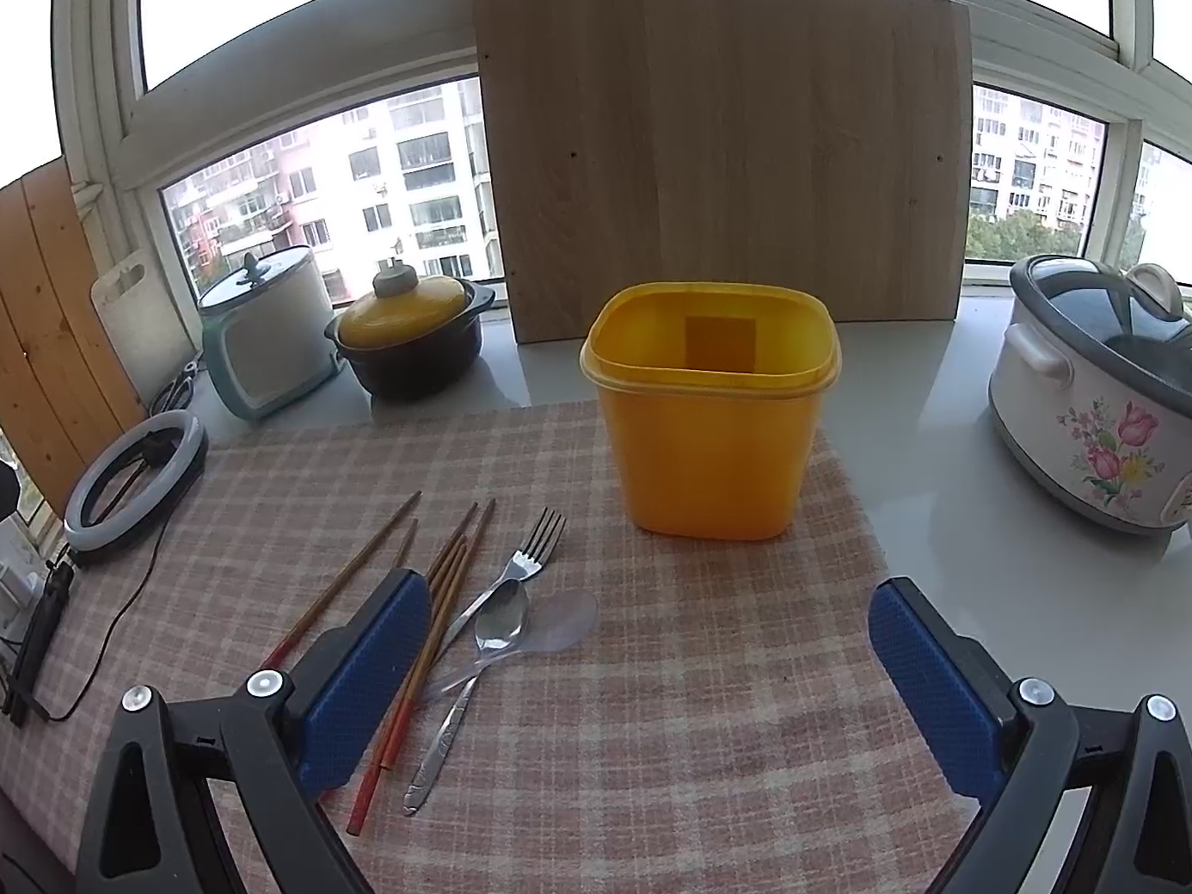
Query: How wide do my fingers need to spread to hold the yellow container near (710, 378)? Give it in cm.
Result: About 12.0 centimetres
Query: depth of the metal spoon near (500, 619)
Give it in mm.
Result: About 314 millimetres
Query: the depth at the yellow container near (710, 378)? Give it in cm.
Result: About 26.3 centimetres
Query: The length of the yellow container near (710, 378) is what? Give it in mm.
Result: About 172 millimetres
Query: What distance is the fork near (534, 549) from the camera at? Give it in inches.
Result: About 14.1 inches
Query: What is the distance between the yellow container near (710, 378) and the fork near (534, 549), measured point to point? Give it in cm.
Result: About 18.4 centimetres
